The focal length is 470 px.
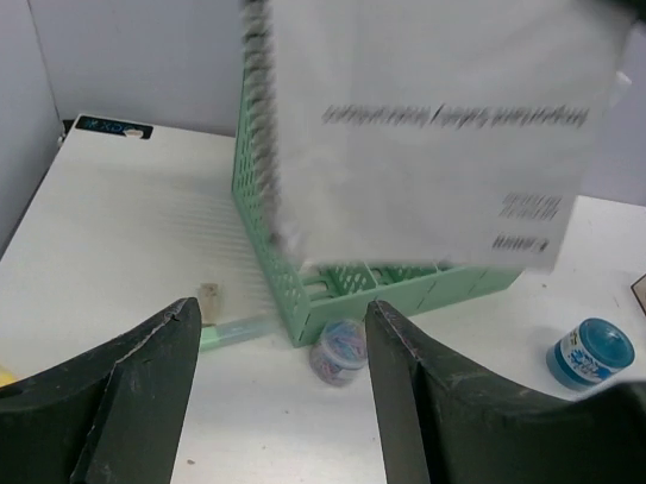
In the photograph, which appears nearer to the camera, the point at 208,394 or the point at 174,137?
the point at 208,394

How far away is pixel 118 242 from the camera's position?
567 millimetres

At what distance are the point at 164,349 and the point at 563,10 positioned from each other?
228 millimetres

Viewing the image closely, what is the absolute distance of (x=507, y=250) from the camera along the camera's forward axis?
0.927ft

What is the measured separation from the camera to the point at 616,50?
8.91 inches

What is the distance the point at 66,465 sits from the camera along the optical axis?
62 millimetres

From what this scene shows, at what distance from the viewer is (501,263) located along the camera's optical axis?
286 mm

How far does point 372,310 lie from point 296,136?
14.2 cm

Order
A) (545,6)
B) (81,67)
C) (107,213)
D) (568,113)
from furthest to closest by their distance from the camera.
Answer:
(81,67) → (107,213) → (568,113) → (545,6)

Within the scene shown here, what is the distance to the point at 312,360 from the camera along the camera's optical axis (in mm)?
514

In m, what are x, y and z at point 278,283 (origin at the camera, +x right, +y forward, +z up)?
(-0.052, 0.544, -0.049)

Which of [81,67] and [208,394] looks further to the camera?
[81,67]

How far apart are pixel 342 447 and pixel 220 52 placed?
527 millimetres

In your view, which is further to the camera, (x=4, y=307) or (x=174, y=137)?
(x=174, y=137)

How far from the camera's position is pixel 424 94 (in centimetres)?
24.5

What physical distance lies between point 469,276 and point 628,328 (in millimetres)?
280

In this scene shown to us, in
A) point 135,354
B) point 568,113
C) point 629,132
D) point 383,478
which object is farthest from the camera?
point 629,132

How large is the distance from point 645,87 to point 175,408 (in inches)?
32.09

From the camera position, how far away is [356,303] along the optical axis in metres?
0.50

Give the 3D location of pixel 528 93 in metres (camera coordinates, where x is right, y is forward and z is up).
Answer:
(0.103, 0.241, 0.075)

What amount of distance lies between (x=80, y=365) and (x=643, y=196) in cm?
100.3

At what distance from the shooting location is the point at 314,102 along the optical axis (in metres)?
0.24

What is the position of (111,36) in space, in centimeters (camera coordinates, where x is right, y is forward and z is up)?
(-28.4, 61.4, 27.6)
